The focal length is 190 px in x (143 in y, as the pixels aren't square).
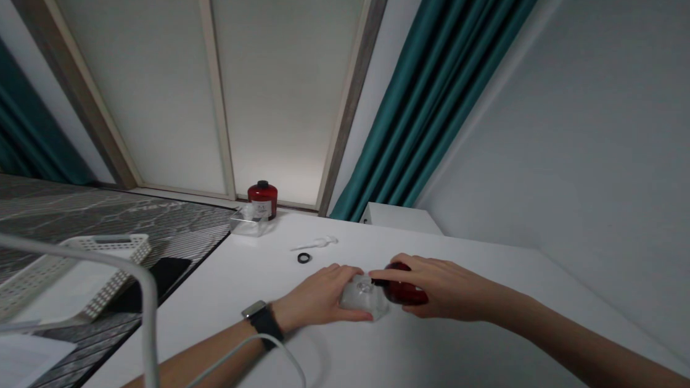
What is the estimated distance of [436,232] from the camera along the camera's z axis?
118.8 centimetres

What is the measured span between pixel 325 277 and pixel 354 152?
100.7cm

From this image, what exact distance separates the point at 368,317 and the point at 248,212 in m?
0.358

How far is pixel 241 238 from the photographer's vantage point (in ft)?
1.536

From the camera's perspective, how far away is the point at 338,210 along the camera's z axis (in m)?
1.506

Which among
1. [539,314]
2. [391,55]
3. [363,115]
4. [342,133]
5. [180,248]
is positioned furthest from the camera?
[342,133]

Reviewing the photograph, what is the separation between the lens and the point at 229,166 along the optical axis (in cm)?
155.0

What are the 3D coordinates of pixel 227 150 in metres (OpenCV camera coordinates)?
(-0.901, -0.447, 1.436)

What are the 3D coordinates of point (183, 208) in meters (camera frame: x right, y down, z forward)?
(-0.686, 0.084, 0.793)

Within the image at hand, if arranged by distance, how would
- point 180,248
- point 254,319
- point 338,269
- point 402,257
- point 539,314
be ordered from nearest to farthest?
point 539,314 < point 254,319 < point 402,257 < point 338,269 < point 180,248

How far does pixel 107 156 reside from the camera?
1462 millimetres

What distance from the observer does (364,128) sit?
3.548 feet

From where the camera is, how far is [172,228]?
691 mm

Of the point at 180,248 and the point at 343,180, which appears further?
the point at 343,180

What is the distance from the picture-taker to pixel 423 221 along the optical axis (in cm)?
125.0

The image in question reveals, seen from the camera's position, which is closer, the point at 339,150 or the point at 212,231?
the point at 212,231

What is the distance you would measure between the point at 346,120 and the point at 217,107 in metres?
0.838

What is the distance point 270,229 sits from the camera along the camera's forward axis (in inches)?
19.70

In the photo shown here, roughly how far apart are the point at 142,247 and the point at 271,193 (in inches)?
17.65

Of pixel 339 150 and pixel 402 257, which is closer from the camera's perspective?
pixel 402 257

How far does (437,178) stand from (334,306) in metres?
1.237

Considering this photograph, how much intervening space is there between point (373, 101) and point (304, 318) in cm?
112.7

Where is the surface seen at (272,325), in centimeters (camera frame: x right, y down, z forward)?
(-9.7, 23.2, 26.0)
